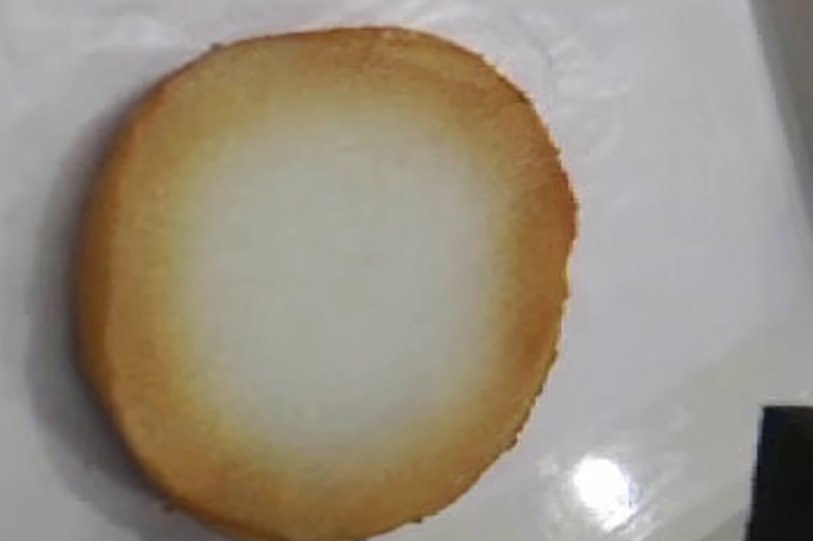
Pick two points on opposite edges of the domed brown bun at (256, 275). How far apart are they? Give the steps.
True size ≈ 9.7 cm
Opposite edges: (77, 252), (559, 316)
Size in pixels = √((559 - 77)² + (316 - 252)²) = 486 px
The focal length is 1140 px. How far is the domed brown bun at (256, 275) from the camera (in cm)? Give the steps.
Depth = focal length · true size / size in pixels = 1140 · 9.7 / 486 = 22.8 cm
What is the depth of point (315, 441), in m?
0.214
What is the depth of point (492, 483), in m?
0.245
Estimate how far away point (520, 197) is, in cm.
22.7
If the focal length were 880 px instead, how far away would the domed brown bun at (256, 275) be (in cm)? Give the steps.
Depth = focal length · true size / size in pixels = 880 · 9.7 / 486 = 17.6 cm
